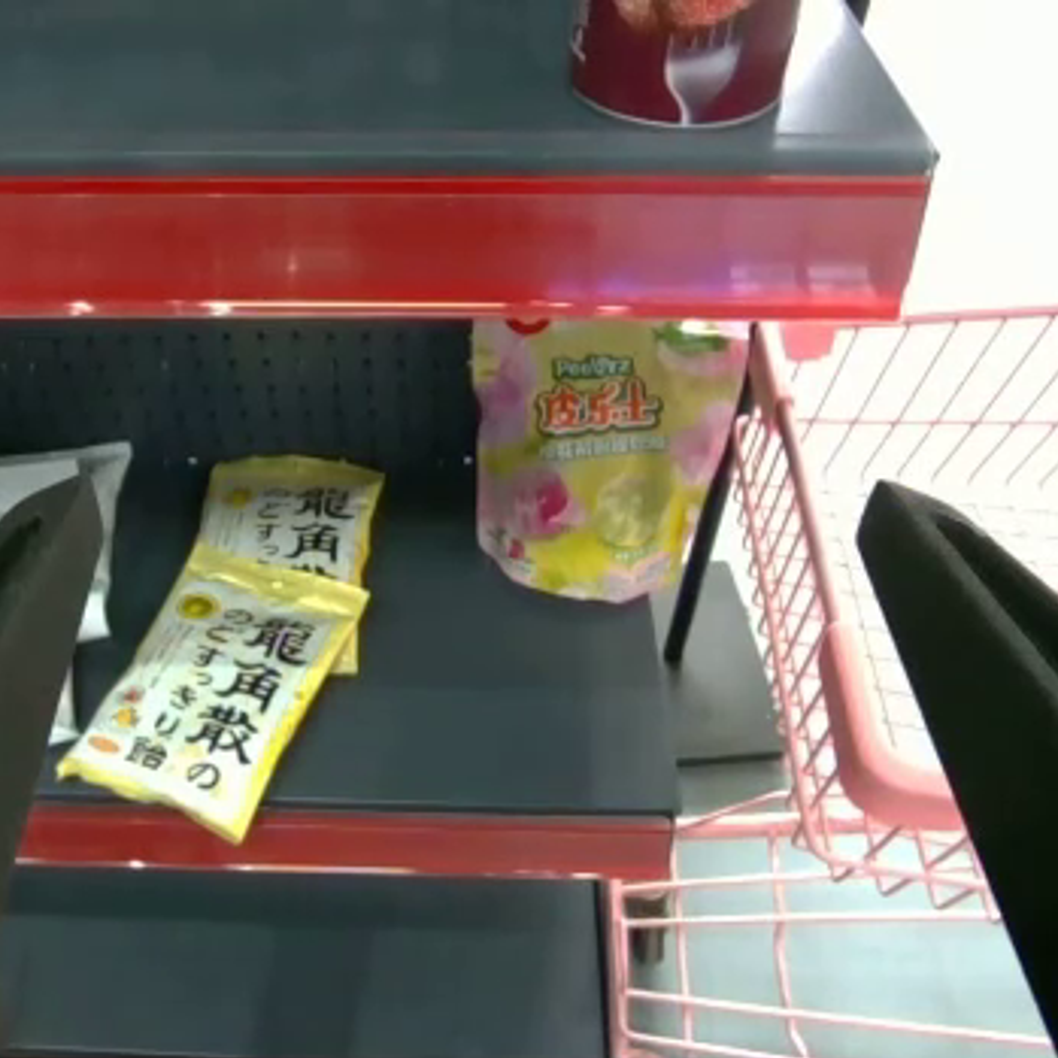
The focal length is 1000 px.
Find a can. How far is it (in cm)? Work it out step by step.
Location: (677, 59)
Endpoints: (574, 63), (786, 63)
Size in pixels = 786 − 574 = 212 px
Real size ≈ 6.0 cm
Distance from the camera = focal length × real size / size in pixels = 1000 × 6.0 / 212 = 28.3 cm
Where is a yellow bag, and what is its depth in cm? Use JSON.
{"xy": [192, 729], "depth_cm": 61.5}
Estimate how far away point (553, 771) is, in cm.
62.1
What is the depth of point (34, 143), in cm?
29.1
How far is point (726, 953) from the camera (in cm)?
101.7
